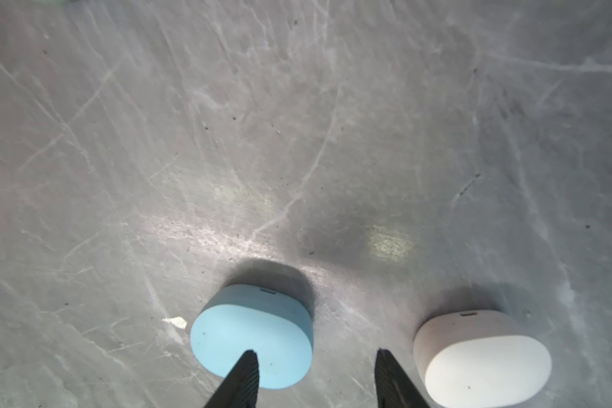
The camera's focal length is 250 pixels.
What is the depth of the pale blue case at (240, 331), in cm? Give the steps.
Real size ≈ 5.7 cm
Endpoints: (195, 319), (312, 350)
Size in the image = sqrt((312 - 195)^2 + (350 - 319)^2) = 121 px
Depth = focal length * real size / size in the image = 250 * 5.7 / 121 = 11.8 cm
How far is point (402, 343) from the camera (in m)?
0.147
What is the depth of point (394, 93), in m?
0.113
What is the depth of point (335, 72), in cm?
11.1
